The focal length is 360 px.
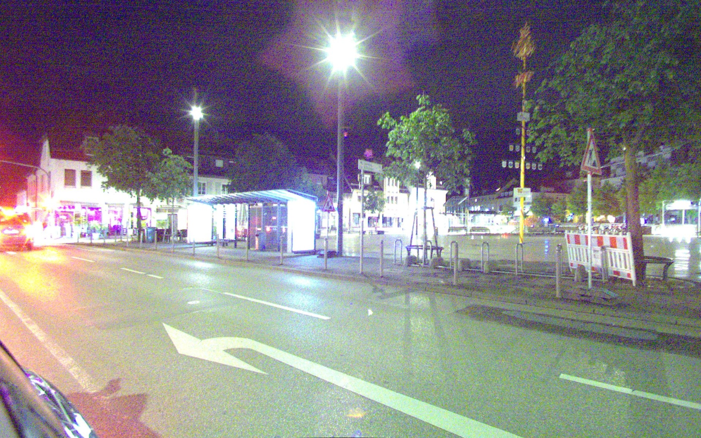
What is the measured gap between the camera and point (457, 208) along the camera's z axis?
46.3 m

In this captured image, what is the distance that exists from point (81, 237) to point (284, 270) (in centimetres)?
3200

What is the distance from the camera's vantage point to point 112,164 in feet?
80.3

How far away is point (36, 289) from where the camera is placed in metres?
7.97

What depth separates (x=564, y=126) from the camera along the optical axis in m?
7.96

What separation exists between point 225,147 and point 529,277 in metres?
42.6

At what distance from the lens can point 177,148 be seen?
4034 cm

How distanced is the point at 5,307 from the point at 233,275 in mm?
4717

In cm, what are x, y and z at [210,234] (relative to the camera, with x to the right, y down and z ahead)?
(-763, 89, 2065)

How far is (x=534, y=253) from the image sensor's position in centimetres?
1536

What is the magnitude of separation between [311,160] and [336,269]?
1765 inches

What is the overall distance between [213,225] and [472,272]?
1573 cm

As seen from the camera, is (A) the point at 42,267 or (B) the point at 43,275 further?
(A) the point at 42,267

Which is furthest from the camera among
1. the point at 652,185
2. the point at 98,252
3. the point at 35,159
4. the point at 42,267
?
the point at 652,185

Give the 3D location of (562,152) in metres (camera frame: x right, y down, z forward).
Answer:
(5.23, -1.53, 8.77)

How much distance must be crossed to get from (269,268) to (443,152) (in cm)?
711

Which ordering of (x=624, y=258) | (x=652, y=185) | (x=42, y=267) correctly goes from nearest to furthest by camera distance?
(x=624, y=258) → (x=42, y=267) → (x=652, y=185)

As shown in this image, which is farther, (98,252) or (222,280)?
(98,252)

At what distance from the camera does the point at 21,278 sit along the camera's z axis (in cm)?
978

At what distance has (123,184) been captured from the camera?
2479cm

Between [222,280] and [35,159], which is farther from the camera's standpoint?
[35,159]

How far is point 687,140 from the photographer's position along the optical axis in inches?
314

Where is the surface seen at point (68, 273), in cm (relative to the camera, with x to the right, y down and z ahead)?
(-798, 156, 1049)
